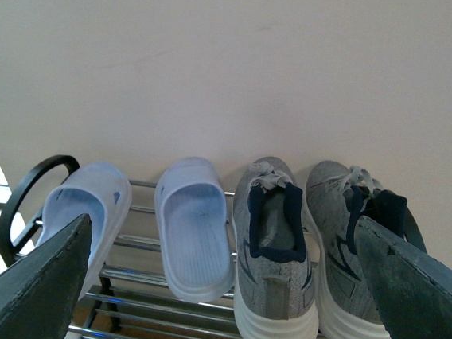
Work out how much the end effector should move sideways and vertically to point at the white ribbed sole @ <339, 325>. Reply in plain English. The sideways and vertical offset from the gripper's axis to the white ribbed sole @ <339, 325> is 0.125 metres right and 0.217 metres down.
Is the slipper @ <191, 209> right of the gripper or left of it? Reply in plain English. From the hand's current position, the slipper @ <191, 209> is to the left.
How much further along its pointing direction must the tool tip go to reach the level of the slipper @ <191, 209>? Reply in plain English. Along the gripper's pointing direction, the slipper @ <191, 209> lies ahead of the fingertips by 0.281 metres.
